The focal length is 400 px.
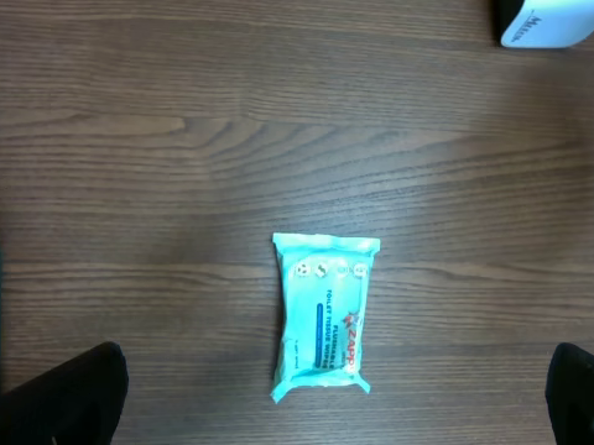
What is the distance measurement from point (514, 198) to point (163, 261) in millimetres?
316

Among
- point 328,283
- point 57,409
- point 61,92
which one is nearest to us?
point 57,409

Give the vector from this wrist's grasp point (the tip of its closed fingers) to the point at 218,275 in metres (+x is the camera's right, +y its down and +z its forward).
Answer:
(-0.071, 0.009, 0.241)

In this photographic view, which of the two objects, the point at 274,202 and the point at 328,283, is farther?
the point at 274,202

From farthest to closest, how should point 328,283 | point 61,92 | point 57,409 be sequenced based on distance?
point 61,92, point 328,283, point 57,409

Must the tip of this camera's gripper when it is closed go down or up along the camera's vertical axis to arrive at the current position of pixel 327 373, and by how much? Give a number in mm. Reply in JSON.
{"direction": "down", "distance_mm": 84}

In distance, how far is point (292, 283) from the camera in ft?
1.05

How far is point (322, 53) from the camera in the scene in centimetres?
35.9

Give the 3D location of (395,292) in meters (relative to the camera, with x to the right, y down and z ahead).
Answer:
(0.086, 0.061, 0.344)

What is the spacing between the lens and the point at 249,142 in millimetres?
348

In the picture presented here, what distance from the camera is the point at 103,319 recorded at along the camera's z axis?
0.33 m

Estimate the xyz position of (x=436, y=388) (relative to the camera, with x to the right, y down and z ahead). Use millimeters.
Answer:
(121, 145, 339)

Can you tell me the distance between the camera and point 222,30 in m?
0.35

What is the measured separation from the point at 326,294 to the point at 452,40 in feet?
0.88

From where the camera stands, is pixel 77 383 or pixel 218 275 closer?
pixel 77 383

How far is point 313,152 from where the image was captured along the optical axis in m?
0.35

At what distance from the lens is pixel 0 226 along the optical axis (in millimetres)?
329

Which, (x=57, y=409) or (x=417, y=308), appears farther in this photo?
(x=417, y=308)

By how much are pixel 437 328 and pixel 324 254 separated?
0.400 feet

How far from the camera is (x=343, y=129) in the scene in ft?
1.16

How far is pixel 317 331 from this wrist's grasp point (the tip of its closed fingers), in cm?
22.5

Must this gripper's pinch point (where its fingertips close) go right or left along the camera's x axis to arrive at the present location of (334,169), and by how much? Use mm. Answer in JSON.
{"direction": "right", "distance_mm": 26}

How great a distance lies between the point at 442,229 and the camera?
1.155ft

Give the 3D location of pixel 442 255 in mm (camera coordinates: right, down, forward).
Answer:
(130, 29, 350)

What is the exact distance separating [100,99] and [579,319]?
0.47m

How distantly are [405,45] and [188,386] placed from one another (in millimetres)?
352

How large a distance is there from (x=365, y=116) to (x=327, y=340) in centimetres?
19.6
